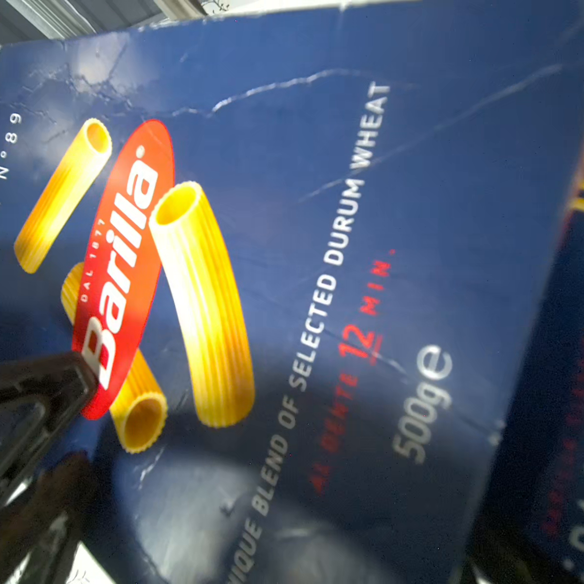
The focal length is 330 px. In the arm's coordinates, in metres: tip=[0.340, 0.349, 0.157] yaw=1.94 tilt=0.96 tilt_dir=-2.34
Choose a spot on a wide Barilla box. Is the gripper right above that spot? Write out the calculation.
Wide Barilla box: at (262, 208)
Spot straight below the gripper: (246, 471)
Error right in the picture ≈ 0.026 m
Error up in the picture ≈ 0.055 m
Picture right, in the arm's axes = (cos(yaw), sin(yaw)) = (cos(1.94), sin(1.94)) = (-0.361, 0.933)
Picture up, in the arm's axes = (-sin(yaw), cos(yaw)) = (-0.933, -0.361)
Move = error right × picture right + error up × picture up = 0.026 × (-0.361, 0.933) + 0.055 × (-0.933, -0.361) = (-0.061, 0.004) m
New position = tip + move = (0.340, 0.349) + (-0.061, 0.004) = (0.279, 0.353) m
Distance to move = √((-0.061)² + 0.004²) = 0.061 m
Lined up (within 0.02 m)? 0.061 ≥ 0.02, so no
